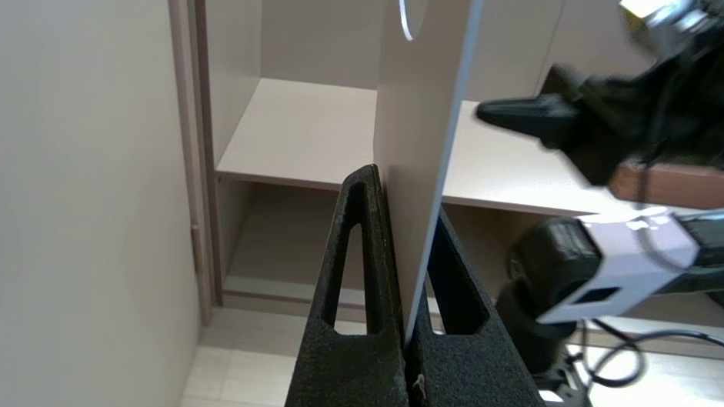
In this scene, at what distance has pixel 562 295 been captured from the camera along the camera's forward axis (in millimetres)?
446

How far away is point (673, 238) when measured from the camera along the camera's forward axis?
17.11 inches

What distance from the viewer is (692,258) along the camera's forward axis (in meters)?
0.433

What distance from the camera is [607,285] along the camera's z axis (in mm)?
442

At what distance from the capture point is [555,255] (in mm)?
439

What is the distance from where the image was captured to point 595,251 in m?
0.433

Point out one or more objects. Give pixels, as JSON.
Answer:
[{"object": "sign", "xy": [425, 151]}, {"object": "wardrobe shelf", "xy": [298, 131]}]
